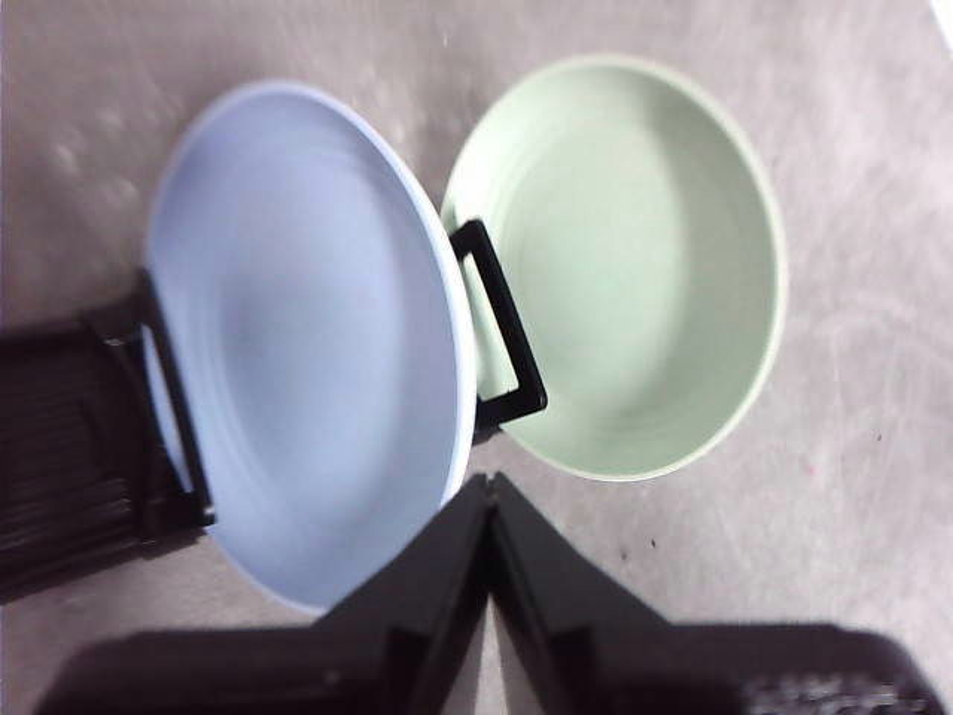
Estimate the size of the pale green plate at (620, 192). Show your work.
Physical size ≈ 18.5 cm
Opposite edges: (566, 63), (683, 463)
Apparent size = √((683 - 566)² + (463 - 63)²) = 417 px
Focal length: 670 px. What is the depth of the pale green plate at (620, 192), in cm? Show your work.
Depth = focal length · physical size / apparent size = 670 · 18.5 / 417 = 29.7 cm
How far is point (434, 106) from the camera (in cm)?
44.2
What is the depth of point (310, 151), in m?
0.253
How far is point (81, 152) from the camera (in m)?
0.345
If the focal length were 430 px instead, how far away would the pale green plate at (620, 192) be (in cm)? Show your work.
Depth = focal length · physical size / apparent size = 430 · 18.5 / 417 = 19.1 cm
